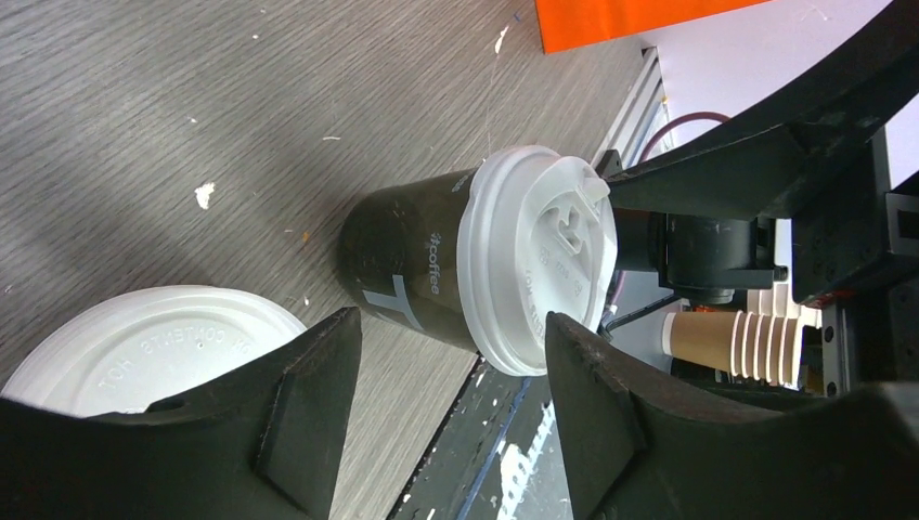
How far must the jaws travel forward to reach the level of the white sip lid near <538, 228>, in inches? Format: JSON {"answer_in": 1.3}
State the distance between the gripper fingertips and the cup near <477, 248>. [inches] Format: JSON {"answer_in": 1.0}
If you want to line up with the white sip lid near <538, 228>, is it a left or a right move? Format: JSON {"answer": "right"}
